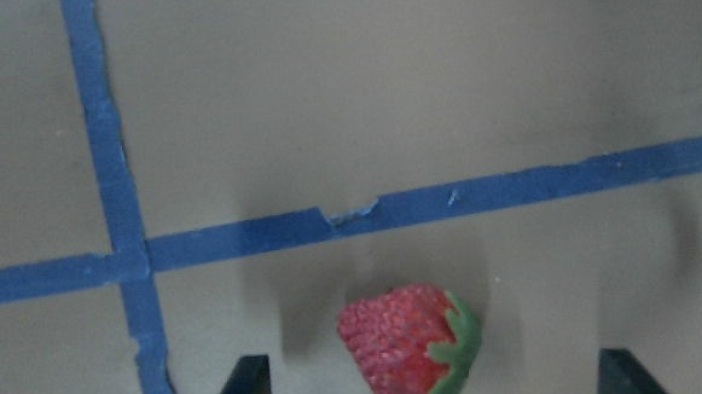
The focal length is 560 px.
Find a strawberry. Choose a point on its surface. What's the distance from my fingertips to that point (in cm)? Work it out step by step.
Where the fingertips would meet: at (431, 367), depth ≈ 16.0 cm
Strawberry: at (412, 339), depth ≈ 13.3 cm
Ahead = object depth - fingertip depth = 13.3 - 16.0 = -2.7 cm
Right of the fingertips ≈ -0.6 cm
Down from the fingertips ≈ -1.7 cm
Distance = √(ahead² + right² + down²) = √((-2.7)² + (-0.6)² + (-1.7)²) = 3.2 cm
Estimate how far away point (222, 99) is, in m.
0.156
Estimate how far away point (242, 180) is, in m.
0.156
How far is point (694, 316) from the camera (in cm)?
16.0
